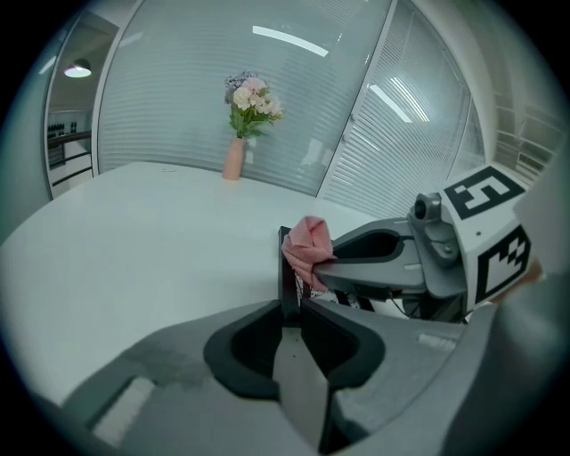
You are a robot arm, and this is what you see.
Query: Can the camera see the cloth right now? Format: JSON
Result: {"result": true}
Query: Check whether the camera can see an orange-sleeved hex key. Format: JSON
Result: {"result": false}
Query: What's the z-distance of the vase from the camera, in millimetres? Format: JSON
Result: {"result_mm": 363}
